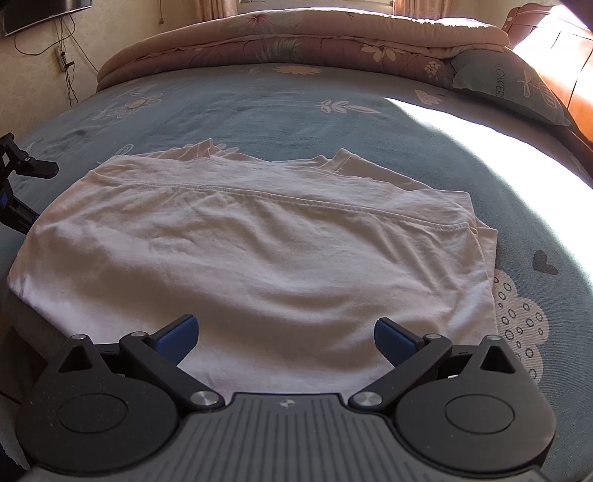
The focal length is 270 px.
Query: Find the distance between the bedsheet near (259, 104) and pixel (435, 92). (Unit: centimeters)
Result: about 48.8 cm
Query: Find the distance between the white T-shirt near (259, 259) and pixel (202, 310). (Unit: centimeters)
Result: about 5.6 cm
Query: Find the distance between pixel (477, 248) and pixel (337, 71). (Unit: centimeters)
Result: about 71.3 cm
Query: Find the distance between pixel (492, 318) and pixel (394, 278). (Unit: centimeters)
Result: about 8.2 cm
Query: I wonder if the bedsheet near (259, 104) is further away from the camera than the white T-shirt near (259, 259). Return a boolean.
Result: true
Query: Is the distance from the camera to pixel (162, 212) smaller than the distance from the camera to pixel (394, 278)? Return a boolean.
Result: false
